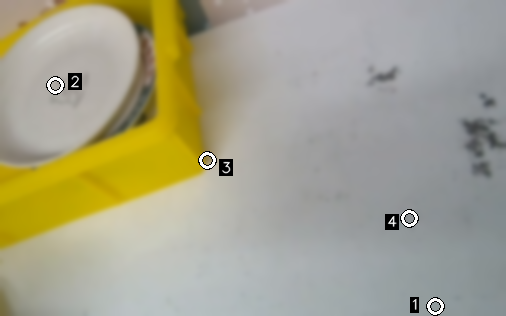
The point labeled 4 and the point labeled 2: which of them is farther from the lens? The point labeled 2.
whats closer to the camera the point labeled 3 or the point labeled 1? The point labeled 1.
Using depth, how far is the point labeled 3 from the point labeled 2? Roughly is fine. Roughly 202 mm.
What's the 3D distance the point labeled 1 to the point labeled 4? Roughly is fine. Roughly 56 mm.
